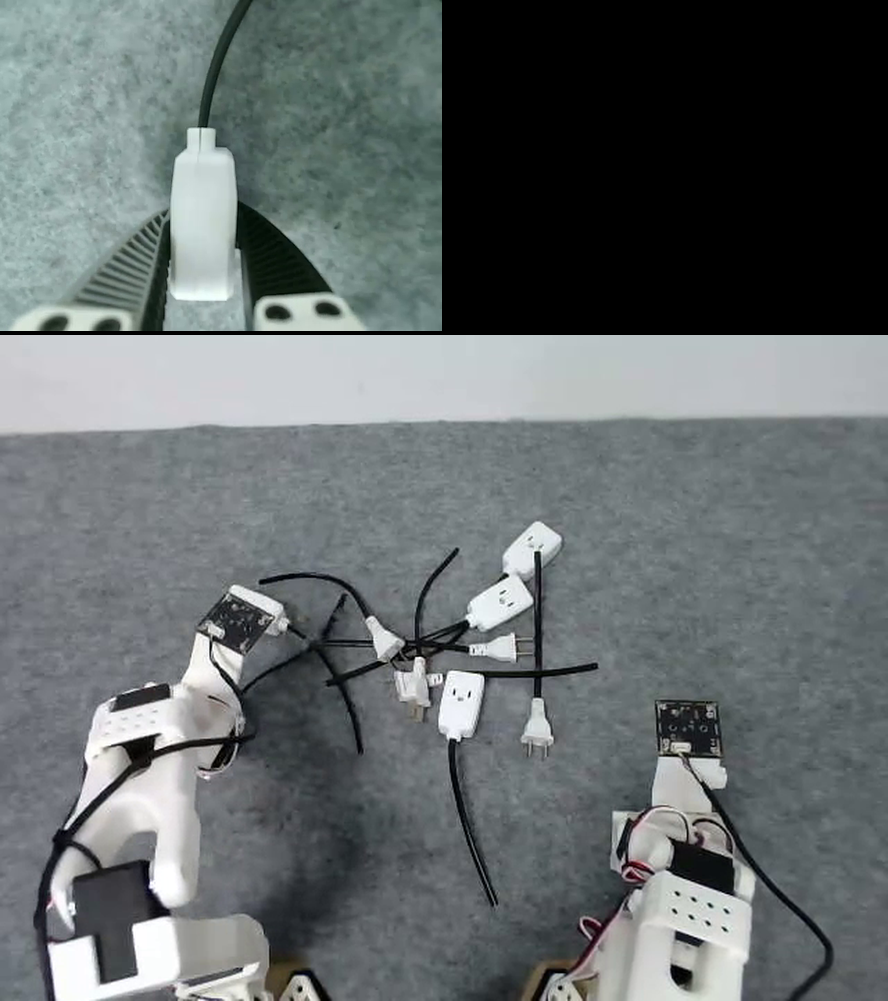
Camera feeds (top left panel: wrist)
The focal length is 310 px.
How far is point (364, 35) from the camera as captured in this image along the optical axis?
100 mm

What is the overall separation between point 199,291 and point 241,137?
5.4 cm

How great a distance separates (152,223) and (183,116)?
39 millimetres

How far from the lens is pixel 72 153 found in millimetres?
124

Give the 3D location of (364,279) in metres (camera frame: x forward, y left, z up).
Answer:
(0.118, -0.056, -0.043)

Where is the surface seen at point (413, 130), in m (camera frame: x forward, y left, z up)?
(0.106, -0.067, 0.011)

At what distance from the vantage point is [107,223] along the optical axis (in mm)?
127

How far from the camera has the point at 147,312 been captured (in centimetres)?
7.6

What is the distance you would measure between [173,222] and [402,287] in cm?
8.9

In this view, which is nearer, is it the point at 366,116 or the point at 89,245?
the point at 366,116

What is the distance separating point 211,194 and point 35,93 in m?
0.08

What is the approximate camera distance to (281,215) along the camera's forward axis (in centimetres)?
11.7

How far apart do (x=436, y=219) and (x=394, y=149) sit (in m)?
0.03

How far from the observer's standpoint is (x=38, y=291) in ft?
0.47

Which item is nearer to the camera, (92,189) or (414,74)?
(414,74)

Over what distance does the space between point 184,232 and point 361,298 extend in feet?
0.24

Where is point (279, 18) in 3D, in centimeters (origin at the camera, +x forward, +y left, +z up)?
(10.2, -2.1, 4.7)

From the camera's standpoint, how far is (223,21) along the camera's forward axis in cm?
10.5

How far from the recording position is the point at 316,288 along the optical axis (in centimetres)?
8.1

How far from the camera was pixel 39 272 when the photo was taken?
14.0 cm

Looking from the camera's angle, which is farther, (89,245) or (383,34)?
(89,245)
